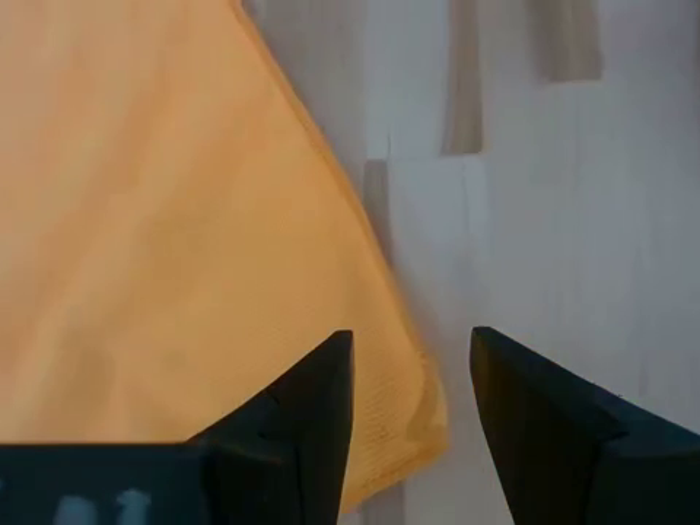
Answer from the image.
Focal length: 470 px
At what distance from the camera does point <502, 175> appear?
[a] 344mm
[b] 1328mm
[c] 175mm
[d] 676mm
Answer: [c]
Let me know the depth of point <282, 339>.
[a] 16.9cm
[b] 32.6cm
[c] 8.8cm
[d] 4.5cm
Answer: [a]
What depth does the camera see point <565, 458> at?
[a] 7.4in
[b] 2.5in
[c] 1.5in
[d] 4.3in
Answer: [b]
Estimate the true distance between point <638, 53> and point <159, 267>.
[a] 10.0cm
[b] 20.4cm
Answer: [b]
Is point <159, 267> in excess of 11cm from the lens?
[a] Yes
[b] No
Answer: [a]
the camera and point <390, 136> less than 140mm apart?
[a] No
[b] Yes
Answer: [a]
